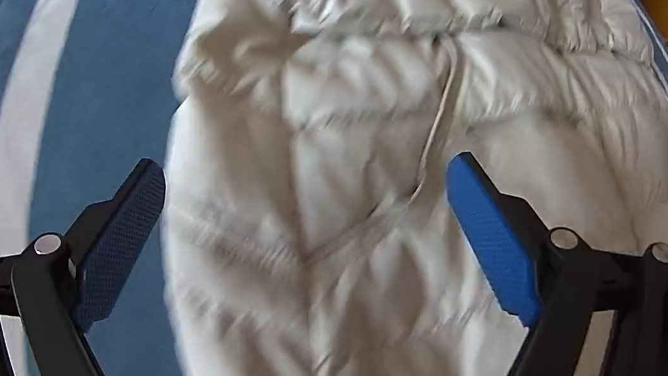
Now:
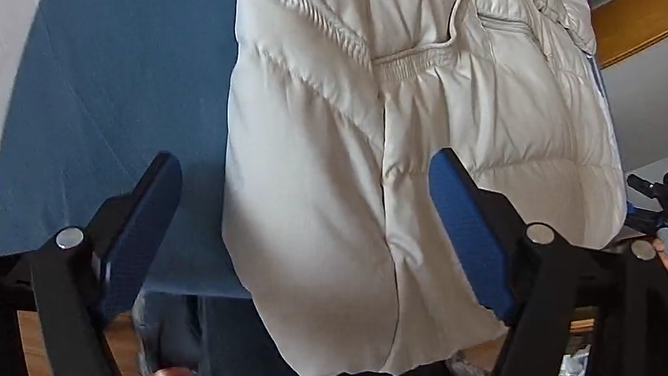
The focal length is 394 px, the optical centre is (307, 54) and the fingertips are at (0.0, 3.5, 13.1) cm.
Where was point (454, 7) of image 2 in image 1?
[428, 139]
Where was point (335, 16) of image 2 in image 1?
[248, 236]
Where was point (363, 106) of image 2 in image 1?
[284, 318]
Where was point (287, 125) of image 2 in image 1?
[203, 357]
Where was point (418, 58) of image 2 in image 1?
[372, 230]
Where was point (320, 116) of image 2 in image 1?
[236, 341]
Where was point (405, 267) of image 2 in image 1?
out of view
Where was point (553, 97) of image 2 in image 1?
[584, 177]
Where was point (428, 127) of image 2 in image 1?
[382, 304]
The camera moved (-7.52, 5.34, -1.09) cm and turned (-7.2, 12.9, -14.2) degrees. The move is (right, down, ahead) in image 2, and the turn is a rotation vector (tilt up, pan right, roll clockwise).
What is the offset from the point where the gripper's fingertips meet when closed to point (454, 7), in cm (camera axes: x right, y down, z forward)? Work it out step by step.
Match in image 1: (428, 139)
Lens distortion: small
With the camera's turn undone = (428, 139) rotated by (7.2, -12.9, 14.2) degrees = (318, 101)
Disparity in x = 318 - 454 = -136 px
Pixels from centre = 318 - 307 = 11 px
Depth = (focal length * move right - pixels from centre * move ahead) / disparity = (394 * (-7.52) - 11 * (-1.09)) / (-136) = (-2962.88 - (-11.99)) / (-136) = -2950.89 / (-136) = 21.7 cm
Right of the camera ≈ 8.5 cm
Down from the camera ≈ -2.7 cm
From the fingertips = (right, down, depth) - fingertips = (8.5, -2.7, 21.7) - (0.0, 3.5, 13.1) = (8.5, -6.2, 8.6) cm
If I closed now, would that point be between the fingertips? no
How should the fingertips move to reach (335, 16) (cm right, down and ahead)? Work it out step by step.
Match in image 1: (248, 236)
Lens distortion: significant, but it mostly cancels in the depth
With the camera's turn undone = (248, 236) rotated by (7.2, -12.9, 14.2) degrees = (119, 159)
Disparity in x = 119 - 335 = -216 px
Pixels from centre = 119 - 307 = -188 px
Depth = (focal length * move right - pixels from centre * move ahead) / disparity = (394 * (-7.52) - (-188) * (-1.09)) / (-216) = (-2962.88 - 204.92) / (-216) = -3167.8 / (-216) = 14.7 cm
Right of the camera = (x - centre x) * depth / focal length = (335 - 307) * 14.7 / 394 = 1.0 cm
Down from the camera = (y - centre y) * depth / focal length = (16 - 54) * 14.7 / 394 = -1.4 cm
From the fingertips = (right, down, depth) - fingertips = (1.0, -1.4, 14.7) - (0.0, 3.5, 13.1) = (1.0, -4.9, 1.6) cm
If I closed now, would that point be between the fingertips? no
